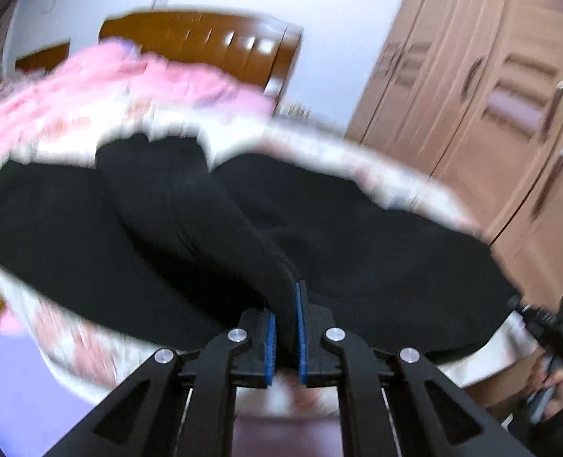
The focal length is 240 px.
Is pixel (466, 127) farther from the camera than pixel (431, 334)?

Yes.

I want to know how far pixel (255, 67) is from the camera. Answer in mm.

Approximately 1380 millimeters.

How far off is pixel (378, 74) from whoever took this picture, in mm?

Approximately 1339 millimeters.

